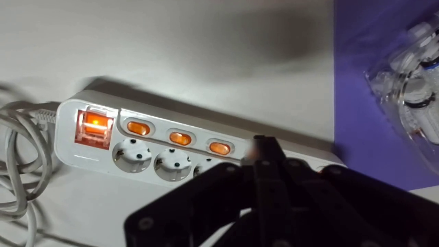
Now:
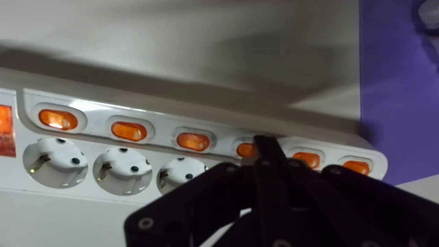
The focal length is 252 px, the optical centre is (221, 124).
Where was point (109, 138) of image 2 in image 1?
[167, 142]
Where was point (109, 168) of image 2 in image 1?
[160, 162]
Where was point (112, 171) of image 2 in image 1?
[162, 165]
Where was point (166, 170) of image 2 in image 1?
[198, 167]
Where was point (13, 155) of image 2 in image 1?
[107, 148]
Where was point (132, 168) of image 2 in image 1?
[175, 164]
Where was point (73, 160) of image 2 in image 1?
[137, 155]
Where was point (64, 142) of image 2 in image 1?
[135, 142]
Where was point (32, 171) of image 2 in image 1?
[115, 160]
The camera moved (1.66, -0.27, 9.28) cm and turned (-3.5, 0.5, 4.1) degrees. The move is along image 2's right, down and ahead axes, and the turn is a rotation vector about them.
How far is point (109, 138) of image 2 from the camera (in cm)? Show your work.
Match in image 1: (167, 142)
Lens distortion: small
Corrected for the turn = (167, 142) rotated by (3.5, -0.5, -4.1) degrees = (166, 130)
Shift in x = 166 − 109 = 57 px
Pixels from centre = 166 − 221 = -55 px
Depth = (focal length × move right − pixels from centre × move ahead) ÷ shift = (252 × 1.66 − (-55) × 9.28) ÷ 57 = (418.32 − (-510.4)) ÷ 57 = 928.72 ÷ 57 = 16.3 cm
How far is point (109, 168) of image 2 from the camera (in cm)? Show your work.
Match in image 1: (160, 162)
Lens distortion: small
Corrected for the turn = (160, 162) rotated by (3.5, -0.5, -4.1) degrees = (160, 151)
Shift in x = 160 − 109 = 51 px
Pixels from centre = 160 − 221 = -61 px
Depth = (focal length × move right − pixels from centre × move ahead) ÷ shift = (252 × 1.66 − (-61) × 9.28) ÷ 51 = (418.32 − (-566.08)) ÷ 51 = 984.4 ÷ 51 = 19.3 cm
